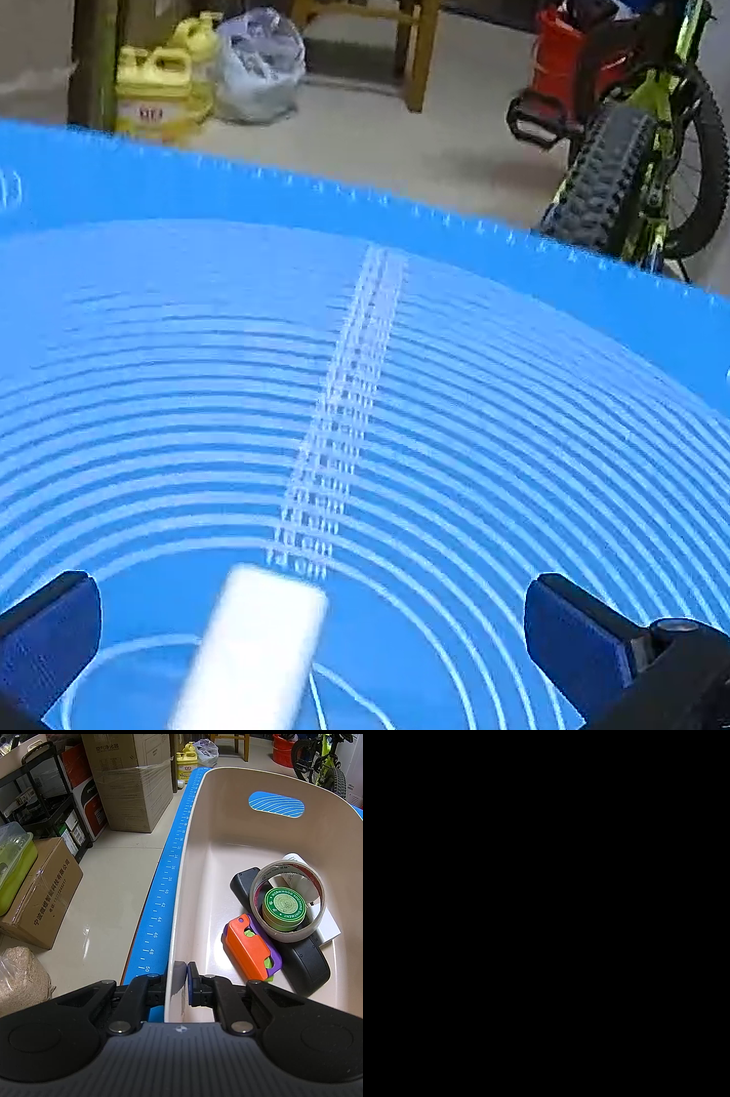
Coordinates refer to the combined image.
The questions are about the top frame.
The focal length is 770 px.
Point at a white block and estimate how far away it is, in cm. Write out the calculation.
Pixel: (250, 677)
Edge pixels: (185, 675), (301, 705)
Span in pixels = √((301 − 185)² + (705 − 675)²) = 120 px
Real span ≈ 2.7 cm
Distance = focal length × real span / span in pixels = 770 × 2.7 / 120 = 17.3 cm
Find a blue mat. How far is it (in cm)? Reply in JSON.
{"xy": [225, 354], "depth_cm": 32.1}
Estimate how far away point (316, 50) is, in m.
2.095
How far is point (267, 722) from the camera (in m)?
0.162
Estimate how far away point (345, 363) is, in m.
0.328
